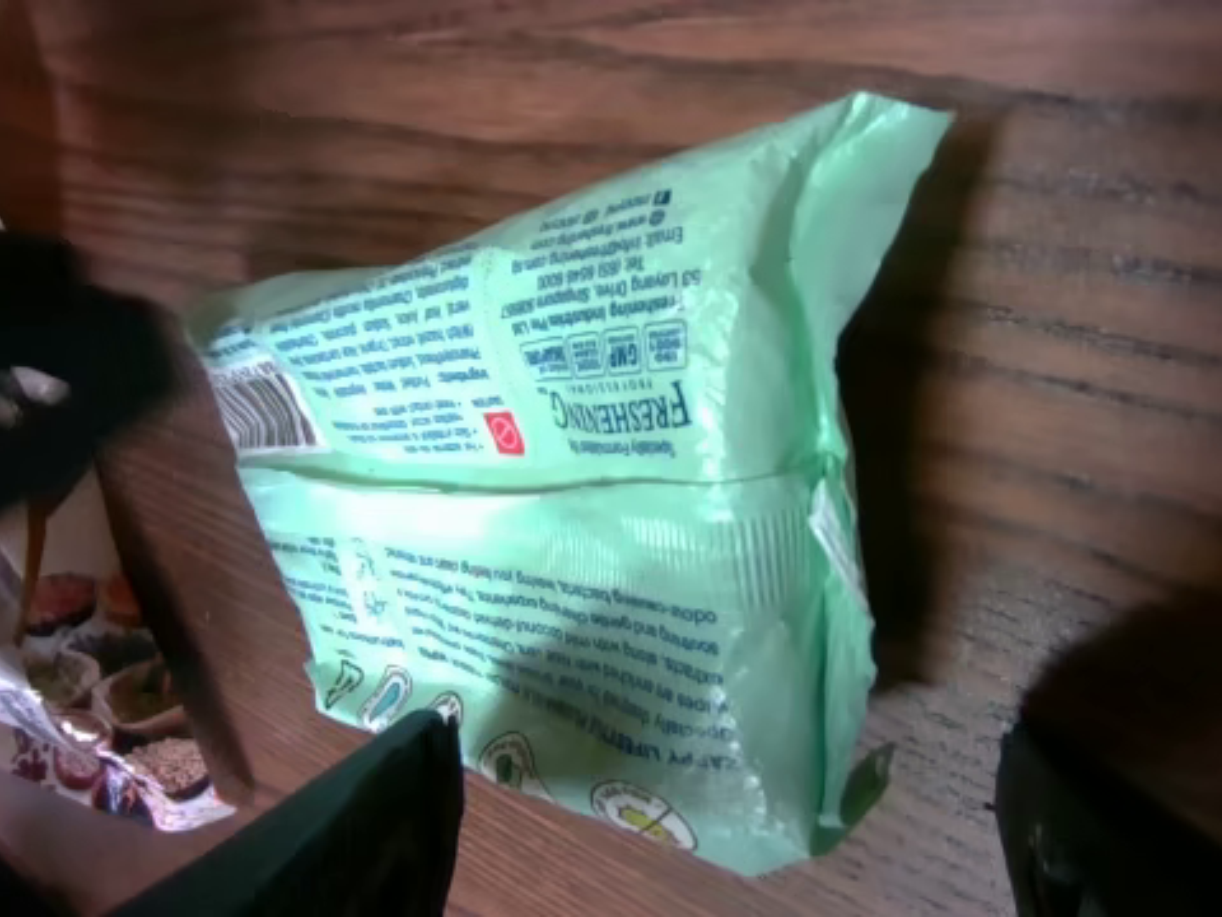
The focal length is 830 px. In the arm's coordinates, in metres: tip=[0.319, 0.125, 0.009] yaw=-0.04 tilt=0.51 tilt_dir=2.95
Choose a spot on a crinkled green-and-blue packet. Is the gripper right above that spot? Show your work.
Crinkled green-and-blue packet: at (530, 411)
Going straight down, the gripper lands at: (734, 758)
Error right in the picture ≈ -0.025 m
Error up in the picture ≈ 0.039 m
Picture right, in the arm's axes = (cos(yaw), sin(yaw)) = (cos(-0.04), sin(-0.04)) = (0.999, -0.040)
Picture up, in the arm's axes = (-sin(yaw), cos(yaw)) = (0.040, 0.999)
Move = error right · picture right + error up · picture up = -0.025 · (0.999, -0.040) + 0.039 · (0.040, 0.999) = (-0.023, 0.040) m
Goal = tip + move = (0.319, 0.125) + (-0.023, 0.040) = (0.296, 0.165) m
Length of the move = √((-0.023)² + 0.040²) = 0.046 m
Lined up (within 0.02 m)? 0.046 ≥ 0.02, so no
